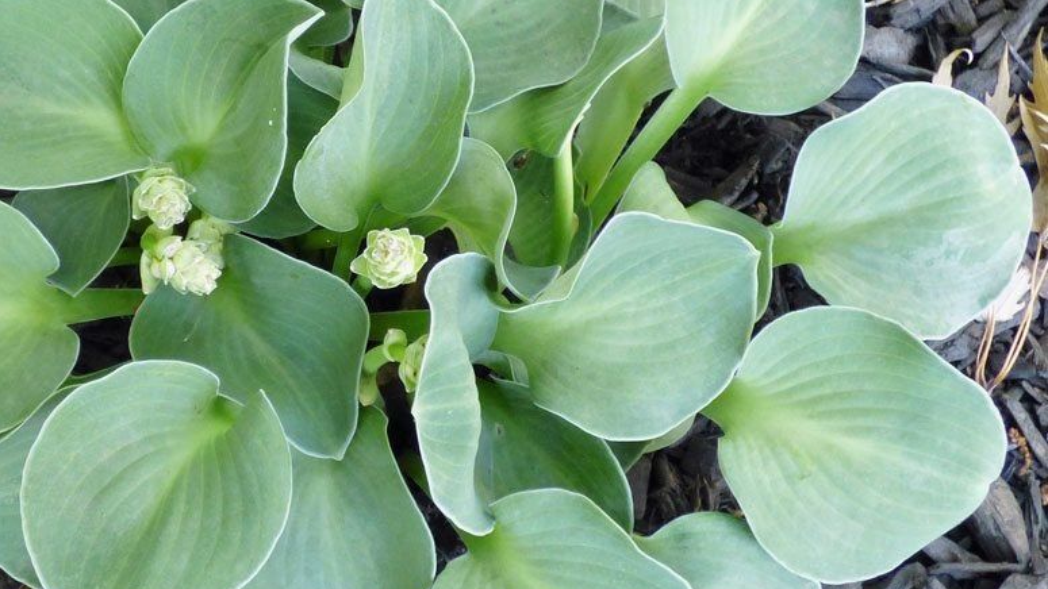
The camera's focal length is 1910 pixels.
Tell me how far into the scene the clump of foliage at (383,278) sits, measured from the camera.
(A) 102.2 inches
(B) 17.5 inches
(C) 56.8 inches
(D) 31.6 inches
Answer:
B
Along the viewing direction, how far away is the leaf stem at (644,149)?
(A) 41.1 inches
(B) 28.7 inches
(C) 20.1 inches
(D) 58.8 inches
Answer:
C
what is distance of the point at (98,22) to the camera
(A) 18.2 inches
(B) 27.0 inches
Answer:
A
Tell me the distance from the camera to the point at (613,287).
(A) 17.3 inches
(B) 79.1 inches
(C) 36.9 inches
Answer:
A
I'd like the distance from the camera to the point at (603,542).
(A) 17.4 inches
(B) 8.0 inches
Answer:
A
